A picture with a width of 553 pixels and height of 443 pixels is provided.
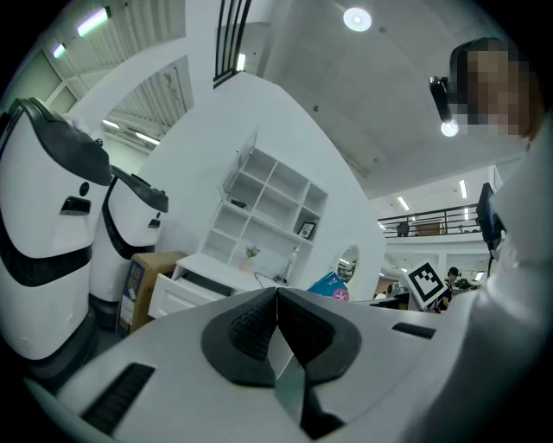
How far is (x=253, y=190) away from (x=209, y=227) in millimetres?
599

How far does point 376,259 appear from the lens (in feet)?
6.255

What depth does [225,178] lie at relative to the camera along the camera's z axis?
85.5 centimetres

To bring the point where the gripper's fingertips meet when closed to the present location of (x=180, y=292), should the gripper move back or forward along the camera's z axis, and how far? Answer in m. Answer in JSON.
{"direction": "forward", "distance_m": 0.320}

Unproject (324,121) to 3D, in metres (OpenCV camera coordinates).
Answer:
(1.663, -3.390, 3.594)

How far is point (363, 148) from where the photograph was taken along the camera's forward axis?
151.30 inches

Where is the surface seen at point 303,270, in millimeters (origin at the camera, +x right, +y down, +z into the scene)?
(281, 470, 1217)

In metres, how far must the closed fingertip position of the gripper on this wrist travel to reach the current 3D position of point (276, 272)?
1.352

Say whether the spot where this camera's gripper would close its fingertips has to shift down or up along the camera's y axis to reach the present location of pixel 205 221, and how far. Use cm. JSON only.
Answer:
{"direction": "up", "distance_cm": 5.8}

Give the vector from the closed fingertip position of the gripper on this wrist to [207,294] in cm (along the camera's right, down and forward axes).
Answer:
(-43.4, 40.6, 60.5)

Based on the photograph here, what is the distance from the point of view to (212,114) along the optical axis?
1.355 meters

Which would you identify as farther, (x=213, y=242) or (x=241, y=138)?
(x=241, y=138)

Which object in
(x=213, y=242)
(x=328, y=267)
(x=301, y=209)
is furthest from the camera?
(x=328, y=267)

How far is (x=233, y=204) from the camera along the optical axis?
1080 mm

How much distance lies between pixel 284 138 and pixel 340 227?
1445 mm

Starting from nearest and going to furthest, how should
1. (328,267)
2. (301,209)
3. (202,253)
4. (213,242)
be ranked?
(202,253) → (213,242) → (301,209) → (328,267)

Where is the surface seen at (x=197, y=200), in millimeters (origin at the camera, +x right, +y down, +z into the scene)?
(-796, -227, 1219)

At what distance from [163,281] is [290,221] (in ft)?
3.664

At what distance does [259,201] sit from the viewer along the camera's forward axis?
1.402 m

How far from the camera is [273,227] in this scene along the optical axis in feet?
4.008

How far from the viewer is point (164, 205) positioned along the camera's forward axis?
0.833 meters

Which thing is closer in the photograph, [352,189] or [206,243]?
[206,243]

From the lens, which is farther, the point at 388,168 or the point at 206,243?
the point at 388,168

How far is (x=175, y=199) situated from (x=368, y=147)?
18.526 ft

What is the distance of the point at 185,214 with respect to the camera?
1169 mm

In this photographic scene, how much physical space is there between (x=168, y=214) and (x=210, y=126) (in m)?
1.173

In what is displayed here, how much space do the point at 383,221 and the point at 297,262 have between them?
4880mm
